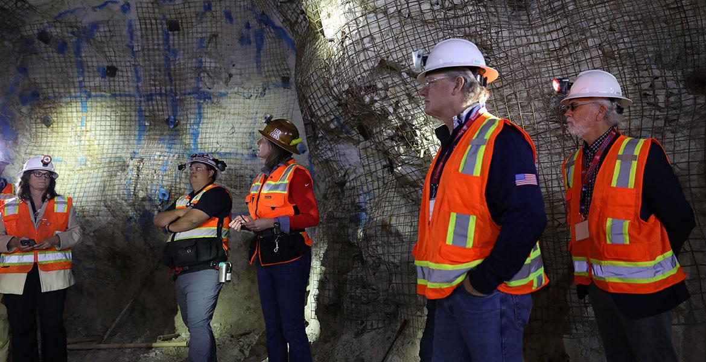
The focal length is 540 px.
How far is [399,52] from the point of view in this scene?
14.2 feet

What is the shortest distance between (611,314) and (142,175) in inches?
208

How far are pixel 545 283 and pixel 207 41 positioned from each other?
5411 millimetres

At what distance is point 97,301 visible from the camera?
20.3ft

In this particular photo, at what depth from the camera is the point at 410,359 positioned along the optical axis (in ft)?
13.8

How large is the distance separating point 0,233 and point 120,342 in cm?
183

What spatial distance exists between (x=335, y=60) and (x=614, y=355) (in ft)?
10.5

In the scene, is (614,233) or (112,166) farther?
(112,166)

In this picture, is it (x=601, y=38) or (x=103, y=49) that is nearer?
(x=601, y=38)

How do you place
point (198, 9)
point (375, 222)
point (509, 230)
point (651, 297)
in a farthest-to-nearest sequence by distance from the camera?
point (198, 9)
point (375, 222)
point (651, 297)
point (509, 230)

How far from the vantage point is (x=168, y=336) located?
569 cm

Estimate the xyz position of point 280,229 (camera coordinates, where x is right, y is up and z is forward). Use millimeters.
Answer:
(-495, -334, 3680)

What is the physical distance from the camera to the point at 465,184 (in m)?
2.08

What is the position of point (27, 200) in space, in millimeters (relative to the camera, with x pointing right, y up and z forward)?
(-2689, -162, 4426)

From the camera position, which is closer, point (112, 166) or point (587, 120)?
point (587, 120)

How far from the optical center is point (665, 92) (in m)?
3.87

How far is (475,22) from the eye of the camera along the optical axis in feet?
14.0

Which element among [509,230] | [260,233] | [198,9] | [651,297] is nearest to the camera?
[509,230]

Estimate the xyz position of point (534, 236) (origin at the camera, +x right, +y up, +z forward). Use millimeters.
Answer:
(665, -202, 1958)

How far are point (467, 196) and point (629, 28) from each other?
2.80 m

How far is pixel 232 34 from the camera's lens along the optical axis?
6.50 meters

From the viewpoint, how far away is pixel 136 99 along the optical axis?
6578 mm

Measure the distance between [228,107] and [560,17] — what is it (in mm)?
3857
